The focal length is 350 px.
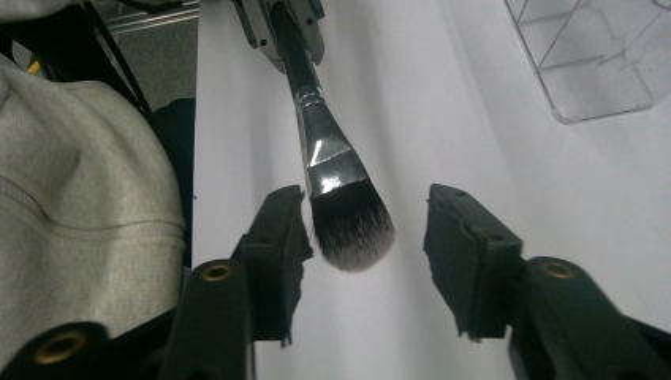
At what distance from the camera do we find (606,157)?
0.21 meters

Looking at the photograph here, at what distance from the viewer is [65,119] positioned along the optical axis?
302mm

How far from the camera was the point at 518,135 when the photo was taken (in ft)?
0.72

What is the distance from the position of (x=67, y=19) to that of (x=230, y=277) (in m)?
0.47

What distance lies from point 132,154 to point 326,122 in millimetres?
268

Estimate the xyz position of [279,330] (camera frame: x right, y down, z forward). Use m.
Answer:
(-0.012, 0.031, 0.075)

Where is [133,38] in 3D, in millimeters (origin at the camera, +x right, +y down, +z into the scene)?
(-723, -543, 1227)

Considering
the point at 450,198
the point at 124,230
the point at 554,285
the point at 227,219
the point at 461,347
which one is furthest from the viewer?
the point at 124,230

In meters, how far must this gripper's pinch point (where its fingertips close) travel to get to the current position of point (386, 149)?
0.12

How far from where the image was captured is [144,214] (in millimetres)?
279

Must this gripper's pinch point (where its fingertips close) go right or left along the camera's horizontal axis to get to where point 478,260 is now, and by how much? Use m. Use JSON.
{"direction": "right", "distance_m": 0.021}

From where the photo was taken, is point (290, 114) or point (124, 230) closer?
point (290, 114)

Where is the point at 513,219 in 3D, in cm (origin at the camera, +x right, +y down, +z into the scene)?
(10.6, 1.7, 20.3)

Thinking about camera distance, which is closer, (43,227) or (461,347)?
(461,347)

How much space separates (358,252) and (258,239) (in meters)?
0.03

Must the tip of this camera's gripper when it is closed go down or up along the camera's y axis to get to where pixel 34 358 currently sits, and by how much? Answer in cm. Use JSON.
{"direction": "down", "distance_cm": 1.9}

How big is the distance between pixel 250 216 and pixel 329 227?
0.461 ft

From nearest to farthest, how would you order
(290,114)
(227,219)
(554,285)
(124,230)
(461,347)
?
(554,285) → (461,347) → (227,219) → (290,114) → (124,230)

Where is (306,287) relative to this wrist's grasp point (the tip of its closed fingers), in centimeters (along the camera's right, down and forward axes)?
(-2.6, 5.2, 9.5)

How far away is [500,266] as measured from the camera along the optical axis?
71 mm

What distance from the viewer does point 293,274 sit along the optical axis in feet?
0.27

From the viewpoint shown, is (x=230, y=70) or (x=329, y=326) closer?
(x=329, y=326)

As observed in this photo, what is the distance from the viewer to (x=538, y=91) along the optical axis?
0.23 m

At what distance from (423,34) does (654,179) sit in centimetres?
17.3

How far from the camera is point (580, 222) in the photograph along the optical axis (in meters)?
0.20

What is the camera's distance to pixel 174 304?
26.8cm

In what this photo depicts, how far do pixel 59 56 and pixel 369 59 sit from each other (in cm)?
38.7
